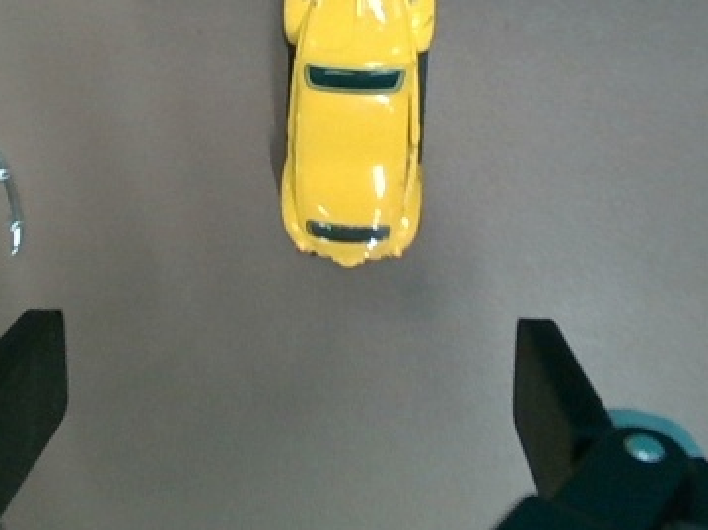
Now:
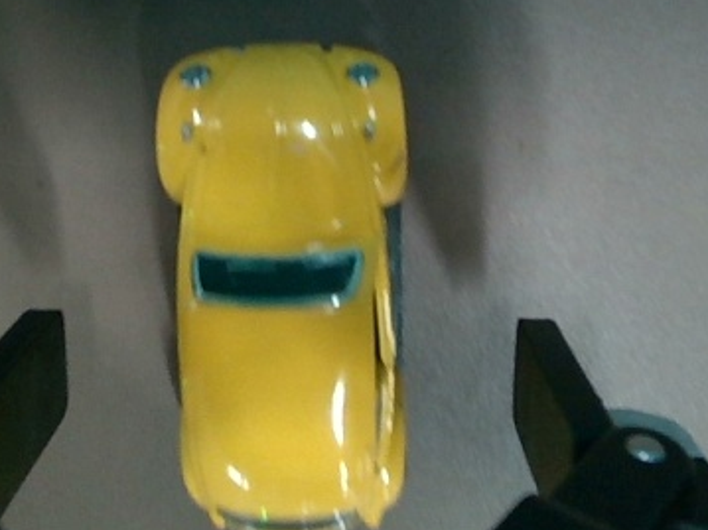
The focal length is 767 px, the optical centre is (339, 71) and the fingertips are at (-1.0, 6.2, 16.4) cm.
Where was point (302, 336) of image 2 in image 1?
[365, 113]
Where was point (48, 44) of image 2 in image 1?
out of view
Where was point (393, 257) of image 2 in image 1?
[422, 79]
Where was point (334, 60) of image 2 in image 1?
out of view
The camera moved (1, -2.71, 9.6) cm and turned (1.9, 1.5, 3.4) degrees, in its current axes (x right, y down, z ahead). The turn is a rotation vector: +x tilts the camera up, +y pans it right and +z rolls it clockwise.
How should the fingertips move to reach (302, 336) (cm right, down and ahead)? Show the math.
In image 1: (365, 113)
Lens distortion: small
Corrected for the turn = (365, 113) rotated by (-1.9, -1.5, -3.4) degrees = (348, 137)
Parallax in y = 137 − 336 = -199 px
Pixels from centre = 137 − 71 = 66 px
Depth = (focal length × move down − pixels from centre × move ahead) / parallax = (767 × (-2.71) − 66 × 9.6) / (-199) = (-2078.57 − 633.6) / (-199) = -2712.17 / (-199) = 13.6 cm
Right of the camera = (x − centre x) × depth / focal length = (302 − 339) × 13.6 / 767 = -0.7 cm
Down from the camera = (y − centre y) × depth / focal length = (336 − 71) × 13.6 / 767 = 4.7 cm
Offset = (right, down, depth) − fingertips = (-0.7, 4.7, 13.6) − (-1.0, 6.2, 16.4) = (0.3, -1.5, -2.8) cm
Between the fingers? maybe
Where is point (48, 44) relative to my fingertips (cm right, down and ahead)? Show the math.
In image 1: out of view, so can't triangulate
Depth by eye ≈ 16.0 cm
Right of the camera = (x − centre x) × depth / focal length = (48 − 339) × 16.0 / 767 = -6.1 cm
Down from the camera = (y − centre y) × depth / focal length = (44 − 71) × 16.0 / 767 = -0.6 cm
Offset = (right, down, depth) − fingertips = (-6.1, -0.6, 16.0) − (-1.0, 6.2, 16.4) = (-5.1, -6.8, -0.4) cm
Between the fingers? no
